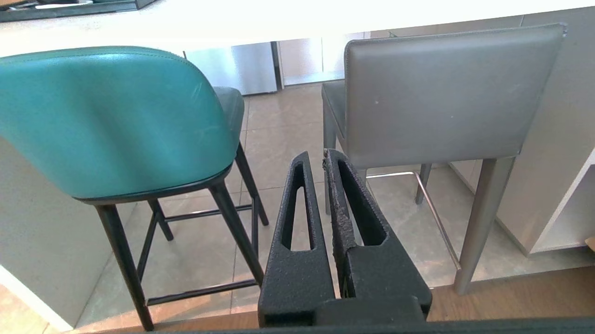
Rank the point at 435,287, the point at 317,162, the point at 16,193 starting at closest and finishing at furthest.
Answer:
the point at 16,193, the point at 435,287, the point at 317,162

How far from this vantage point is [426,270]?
3.381ft

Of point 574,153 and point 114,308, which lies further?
point 114,308

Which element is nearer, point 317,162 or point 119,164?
point 119,164

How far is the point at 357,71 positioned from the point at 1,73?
52.5cm

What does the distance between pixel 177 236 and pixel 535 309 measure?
128.1 cm

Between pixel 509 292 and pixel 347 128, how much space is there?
819mm

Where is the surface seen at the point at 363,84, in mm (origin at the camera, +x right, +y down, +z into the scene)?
(114, -149, 534)

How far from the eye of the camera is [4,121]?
1.512 ft

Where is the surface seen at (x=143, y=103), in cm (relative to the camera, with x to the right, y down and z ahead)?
(-25.1, -10.4, 47.7)

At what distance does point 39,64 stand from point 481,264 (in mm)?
1260

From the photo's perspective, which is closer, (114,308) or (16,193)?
(16,193)

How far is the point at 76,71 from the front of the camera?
42.3 cm

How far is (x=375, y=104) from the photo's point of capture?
0.556 meters

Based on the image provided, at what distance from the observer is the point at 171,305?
1.004 meters

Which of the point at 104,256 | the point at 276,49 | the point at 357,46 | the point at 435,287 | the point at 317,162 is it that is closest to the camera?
the point at 357,46

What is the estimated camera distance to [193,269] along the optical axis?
111.6 cm

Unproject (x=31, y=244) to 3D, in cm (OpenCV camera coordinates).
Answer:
(-77.4, 22.1, 85.2)

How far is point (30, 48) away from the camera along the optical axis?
0.457 metres

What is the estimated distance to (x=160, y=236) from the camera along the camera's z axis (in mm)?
1255

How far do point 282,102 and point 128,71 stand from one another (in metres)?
1.803

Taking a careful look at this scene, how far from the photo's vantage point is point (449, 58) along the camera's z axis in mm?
510

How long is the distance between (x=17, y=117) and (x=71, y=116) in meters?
0.076
